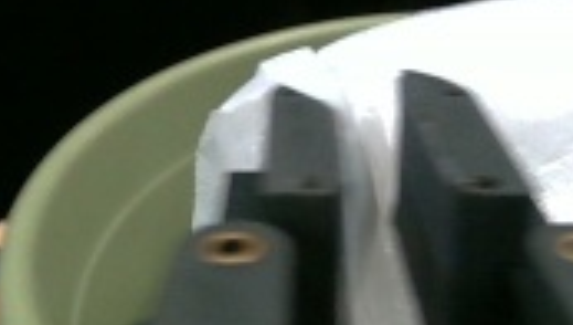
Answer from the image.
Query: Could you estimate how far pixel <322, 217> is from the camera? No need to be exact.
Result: 8 centimeters
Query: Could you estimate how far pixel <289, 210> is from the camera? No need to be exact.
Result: 8 centimeters
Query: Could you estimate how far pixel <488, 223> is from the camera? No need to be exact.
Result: 8 centimeters
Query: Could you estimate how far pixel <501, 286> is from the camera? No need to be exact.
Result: 8 centimeters
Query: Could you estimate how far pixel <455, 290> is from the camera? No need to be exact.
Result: 8 centimeters
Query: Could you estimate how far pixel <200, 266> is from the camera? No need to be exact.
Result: 7 centimeters
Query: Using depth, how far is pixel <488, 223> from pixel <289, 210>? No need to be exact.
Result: 2 centimeters
